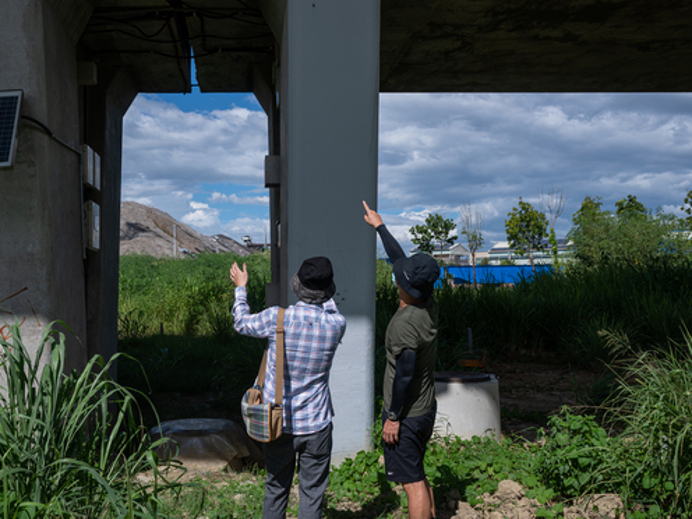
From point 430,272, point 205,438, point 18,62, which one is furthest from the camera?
point 205,438

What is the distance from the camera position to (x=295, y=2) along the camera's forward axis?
4581 mm

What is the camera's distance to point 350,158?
4.67 m

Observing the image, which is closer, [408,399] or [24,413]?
[24,413]

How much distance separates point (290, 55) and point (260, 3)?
1.15 meters

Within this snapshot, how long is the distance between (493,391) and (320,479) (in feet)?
8.27

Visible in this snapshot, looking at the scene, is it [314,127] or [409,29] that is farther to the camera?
[409,29]

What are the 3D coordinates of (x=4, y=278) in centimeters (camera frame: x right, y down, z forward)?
(-251, 14, 410)

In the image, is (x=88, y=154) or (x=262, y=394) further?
(x=88, y=154)

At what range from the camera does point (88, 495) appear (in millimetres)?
2579

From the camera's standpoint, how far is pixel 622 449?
4.10m

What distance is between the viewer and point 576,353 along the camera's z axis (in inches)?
325

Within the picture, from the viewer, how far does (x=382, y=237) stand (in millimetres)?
3886

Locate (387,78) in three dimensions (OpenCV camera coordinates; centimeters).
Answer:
(52, -240, 807)

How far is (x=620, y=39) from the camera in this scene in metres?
7.01

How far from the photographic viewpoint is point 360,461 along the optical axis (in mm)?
4533

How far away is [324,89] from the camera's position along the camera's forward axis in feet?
15.3

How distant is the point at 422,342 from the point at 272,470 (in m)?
1.02

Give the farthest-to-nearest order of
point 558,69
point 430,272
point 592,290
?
point 592,290 → point 558,69 → point 430,272

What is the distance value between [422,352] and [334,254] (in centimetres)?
155

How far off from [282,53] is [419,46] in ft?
7.97

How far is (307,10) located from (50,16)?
6.61 feet

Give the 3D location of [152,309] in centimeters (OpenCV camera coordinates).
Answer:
(-379, 97, 1128)
